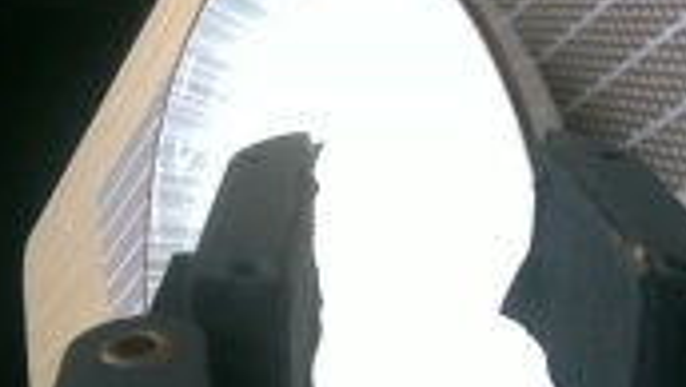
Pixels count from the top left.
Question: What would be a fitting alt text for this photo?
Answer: Two dark gripper jaws stand open in front of a glaring white, curved-edged shape.

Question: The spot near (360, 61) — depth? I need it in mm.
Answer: 216 millimetres

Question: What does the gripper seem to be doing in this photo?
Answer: reaching toward something bright white

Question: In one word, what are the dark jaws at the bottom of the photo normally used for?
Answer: gripping

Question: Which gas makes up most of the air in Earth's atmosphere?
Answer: nitrogen

